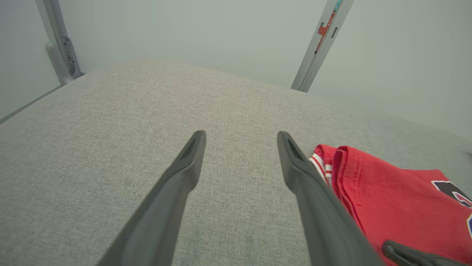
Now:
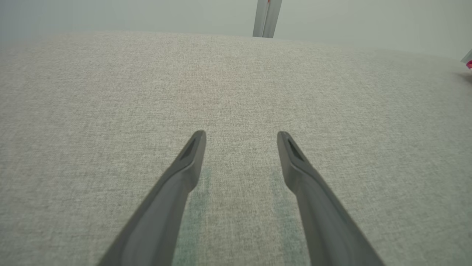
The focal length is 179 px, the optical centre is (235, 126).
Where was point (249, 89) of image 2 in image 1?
[292, 129]
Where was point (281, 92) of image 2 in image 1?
[312, 136]
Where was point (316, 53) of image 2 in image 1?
[341, 113]
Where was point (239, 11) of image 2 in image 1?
[286, 65]
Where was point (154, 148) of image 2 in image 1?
[238, 150]
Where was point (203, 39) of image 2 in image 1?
[262, 87]
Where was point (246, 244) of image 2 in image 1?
[284, 208]
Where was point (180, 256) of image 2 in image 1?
[252, 203]
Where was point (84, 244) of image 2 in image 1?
[207, 185]
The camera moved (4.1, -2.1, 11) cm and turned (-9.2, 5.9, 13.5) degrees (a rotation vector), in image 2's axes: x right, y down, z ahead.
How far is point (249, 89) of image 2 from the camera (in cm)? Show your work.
Match in image 1: (292, 129)
Lens distortion: small
Corrected for the turn = (292, 129) rotated by (9.2, -5.9, -13.5) degrees = (269, 89)
Disparity in x = 269 − 249 = 20 px
Pixels from centre = 269 − 235 = 34 px
Depth = (focal length × move right − pixels from centre × move ahead) / disparity = (179 × 4.1 − 34 × 11) / 20 = (733.9 − 374) / 20 = 359.9 / 20 = 18.0 cm
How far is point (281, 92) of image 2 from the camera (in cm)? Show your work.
Match in image 1: (312, 136)
Lens distortion: small
Corrected for the turn = (312, 136) rotated by (9.2, -5.9, -13.5) degrees = (289, 92)
Disparity in x = 289 − 281 = 8 px, too small to triangulate
Depth by eye ≈ 18.9 cm
